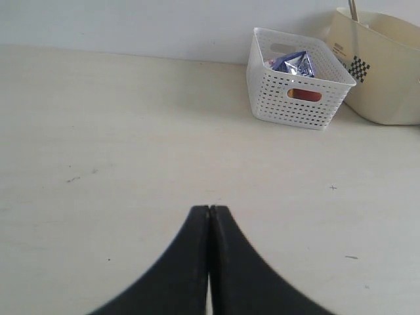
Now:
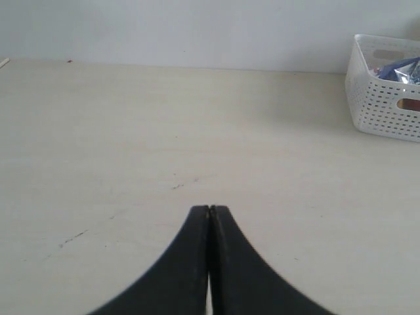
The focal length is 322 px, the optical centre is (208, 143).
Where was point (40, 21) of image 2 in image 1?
out of view
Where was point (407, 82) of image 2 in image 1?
[295, 73]
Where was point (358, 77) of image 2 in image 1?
[256, 68]
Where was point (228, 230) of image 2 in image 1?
on the gripper
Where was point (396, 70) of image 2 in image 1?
[286, 62]
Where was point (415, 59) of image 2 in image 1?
[302, 52]
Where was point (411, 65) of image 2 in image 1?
[299, 58]
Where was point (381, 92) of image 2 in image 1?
[274, 82]
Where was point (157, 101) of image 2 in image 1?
[51, 87]
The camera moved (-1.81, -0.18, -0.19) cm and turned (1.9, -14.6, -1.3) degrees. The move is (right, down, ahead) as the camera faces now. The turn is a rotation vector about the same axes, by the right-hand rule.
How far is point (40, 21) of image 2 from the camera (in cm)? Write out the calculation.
Match in image 1: out of view, so can't triangulate
Depth by eye ~ 59.2 cm
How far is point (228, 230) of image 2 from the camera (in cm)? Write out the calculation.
Match in image 1: it moves with the camera, so can't triangulate
Depth by eye ~ 9.5 cm
